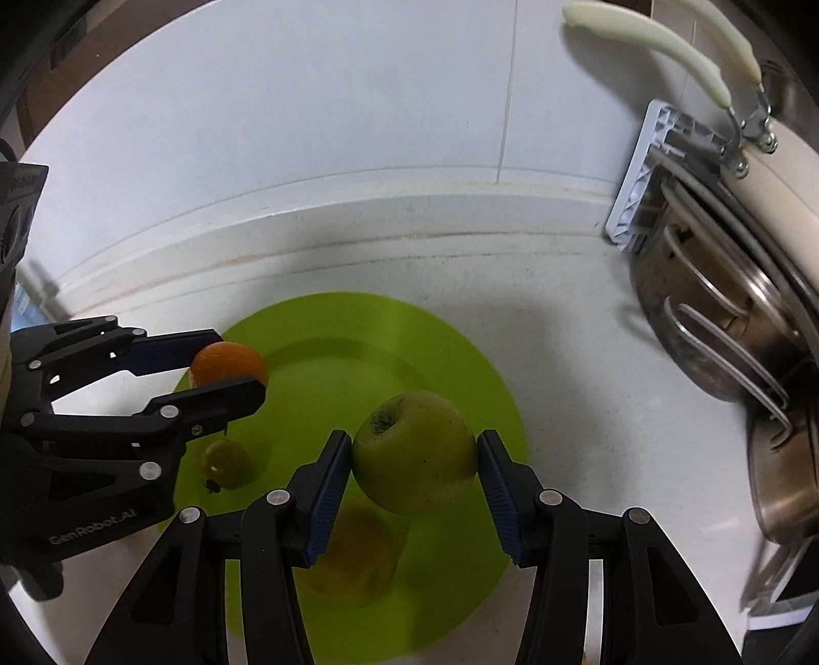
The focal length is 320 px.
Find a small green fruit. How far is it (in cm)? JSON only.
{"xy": [413, 451], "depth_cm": 10.0}
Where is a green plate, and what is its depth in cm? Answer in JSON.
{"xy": [339, 354], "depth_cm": 19.7}
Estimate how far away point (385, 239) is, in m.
0.27
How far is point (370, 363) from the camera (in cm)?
19.3
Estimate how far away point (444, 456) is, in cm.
10.0
